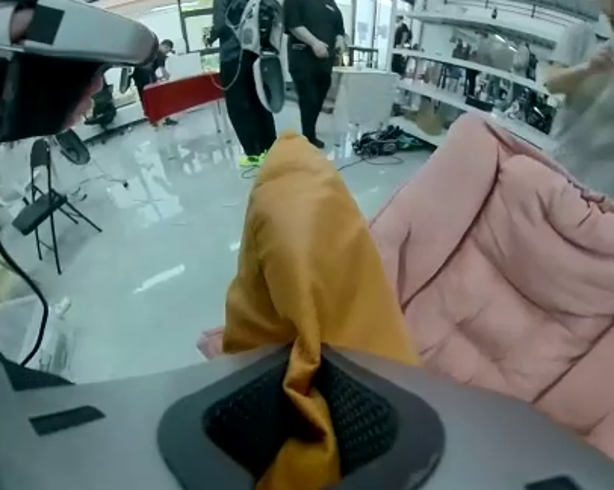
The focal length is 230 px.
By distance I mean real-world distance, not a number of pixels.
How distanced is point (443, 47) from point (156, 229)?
10.149 feet

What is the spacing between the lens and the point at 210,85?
1.947 metres

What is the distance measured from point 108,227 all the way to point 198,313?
1.160m

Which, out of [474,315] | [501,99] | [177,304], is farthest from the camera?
[501,99]

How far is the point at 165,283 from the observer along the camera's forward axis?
1.129 meters

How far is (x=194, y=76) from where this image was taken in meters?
1.771

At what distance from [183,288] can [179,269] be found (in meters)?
0.135

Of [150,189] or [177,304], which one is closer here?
[177,304]

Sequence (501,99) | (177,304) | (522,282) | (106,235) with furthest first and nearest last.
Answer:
(501,99) > (106,235) > (177,304) > (522,282)

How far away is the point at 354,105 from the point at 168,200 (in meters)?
1.917

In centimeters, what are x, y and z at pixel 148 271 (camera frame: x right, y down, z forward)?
(-91.2, 16.0, 117.7)

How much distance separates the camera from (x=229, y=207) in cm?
157.0

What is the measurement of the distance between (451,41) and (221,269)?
9.424 ft

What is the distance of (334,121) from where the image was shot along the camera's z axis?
2.130 m

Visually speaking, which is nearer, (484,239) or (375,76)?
(484,239)

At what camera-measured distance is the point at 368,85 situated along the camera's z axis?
1973 millimetres

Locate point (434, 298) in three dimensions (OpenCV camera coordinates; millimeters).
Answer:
(270, 116, 444)

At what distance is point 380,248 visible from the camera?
0.429 meters

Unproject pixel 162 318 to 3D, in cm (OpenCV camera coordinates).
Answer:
(-70.0, 36.1, 99.0)

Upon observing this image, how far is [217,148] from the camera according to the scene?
2286 millimetres

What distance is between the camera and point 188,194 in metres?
1.703

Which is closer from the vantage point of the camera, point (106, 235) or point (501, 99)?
point (106, 235)

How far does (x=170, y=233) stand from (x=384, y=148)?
206.9 centimetres
